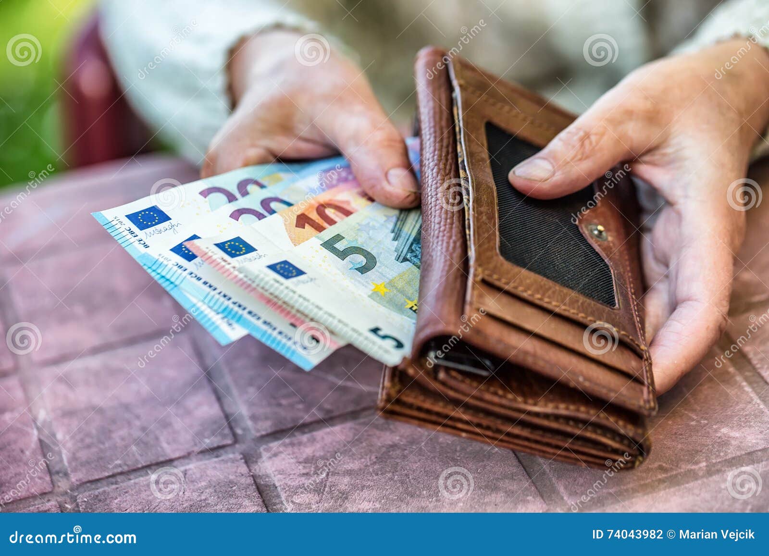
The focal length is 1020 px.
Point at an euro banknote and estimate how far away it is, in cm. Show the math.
Position in the image: (253, 217)
Endpoints: (126, 250), (417, 169)
Apparent size = √((417 − 126)² + (250 − 169)²) = 302 px
Actual size ≈ 10.6 cm
Depth = focal length × actual size / apparent size = 1020 × 10.6 / 302 = 35.8 cm
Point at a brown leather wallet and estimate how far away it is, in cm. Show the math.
Position in the image: (521, 284)
Endpoints: (456, 57), (567, 460)
Apparent size = √((567 − 456)² + (460 − 57)²) = 418 px
Actual size ≈ 13.2 cm
Depth = focal length × actual size / apparent size = 1020 × 13.2 / 418 = 32.2 cm
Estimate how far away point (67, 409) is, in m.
0.388
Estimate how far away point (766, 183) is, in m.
0.450
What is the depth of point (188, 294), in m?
0.348
